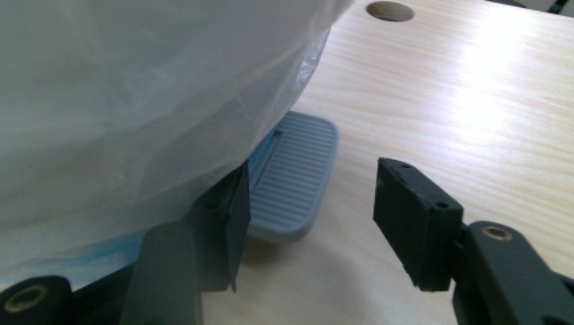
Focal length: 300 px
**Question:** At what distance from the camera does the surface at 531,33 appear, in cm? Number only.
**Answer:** 29.3

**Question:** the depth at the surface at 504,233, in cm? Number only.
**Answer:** 6.8

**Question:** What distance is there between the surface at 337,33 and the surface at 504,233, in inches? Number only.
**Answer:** 10.3

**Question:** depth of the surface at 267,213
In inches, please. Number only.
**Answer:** 4.5

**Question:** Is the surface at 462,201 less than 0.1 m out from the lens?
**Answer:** No

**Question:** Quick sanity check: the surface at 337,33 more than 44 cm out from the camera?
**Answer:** No

